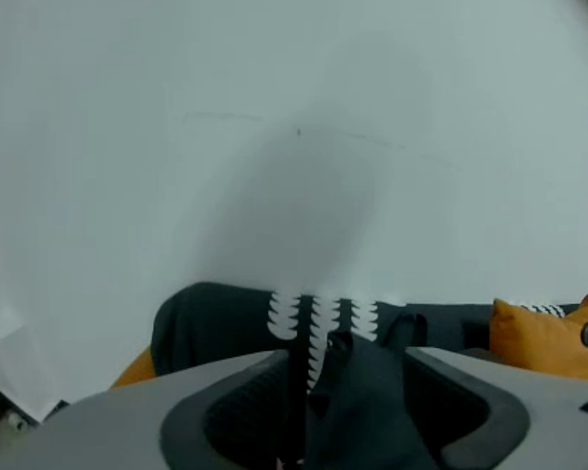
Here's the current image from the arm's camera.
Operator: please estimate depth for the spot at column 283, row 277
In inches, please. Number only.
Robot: 14.1
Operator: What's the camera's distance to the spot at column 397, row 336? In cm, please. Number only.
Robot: 28.7
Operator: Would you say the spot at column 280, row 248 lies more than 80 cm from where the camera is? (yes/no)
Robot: no
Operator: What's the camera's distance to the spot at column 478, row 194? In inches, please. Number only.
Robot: 12.9
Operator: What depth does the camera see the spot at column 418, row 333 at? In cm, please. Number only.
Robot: 28.4
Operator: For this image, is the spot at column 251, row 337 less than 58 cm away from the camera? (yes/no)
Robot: yes
